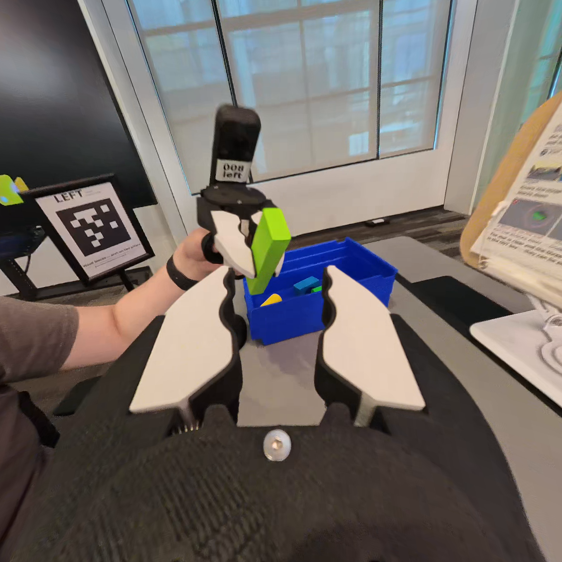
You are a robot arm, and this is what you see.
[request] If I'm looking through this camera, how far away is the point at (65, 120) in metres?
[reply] 1.07 metres.
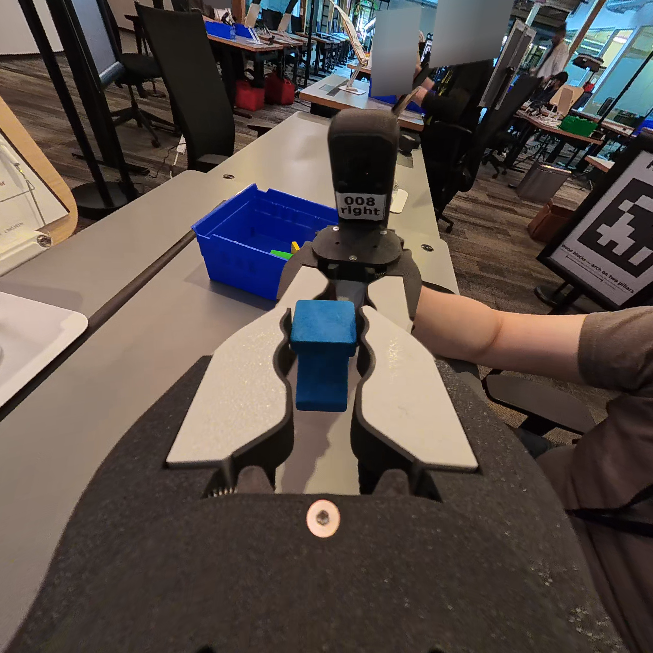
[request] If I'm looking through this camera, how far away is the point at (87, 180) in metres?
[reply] 1.94 metres.
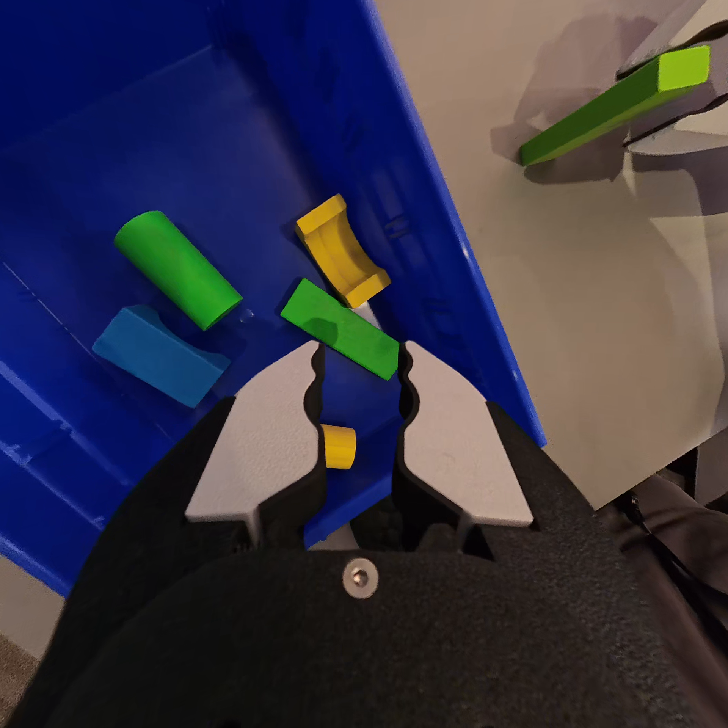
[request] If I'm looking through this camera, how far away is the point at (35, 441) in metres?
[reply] 0.14 metres.
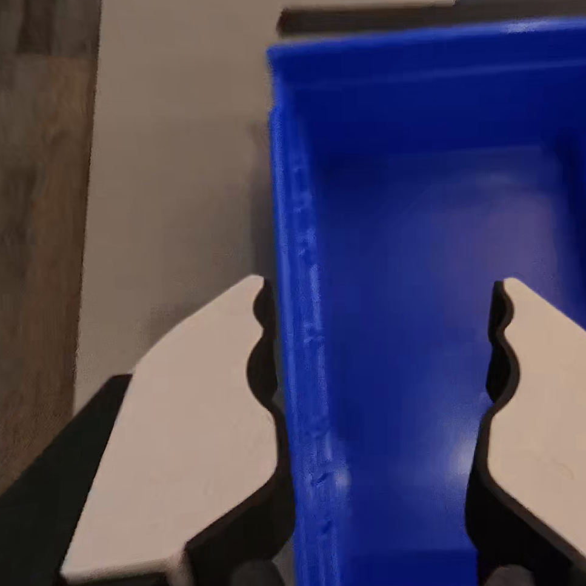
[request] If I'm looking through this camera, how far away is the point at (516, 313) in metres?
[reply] 0.10 metres.
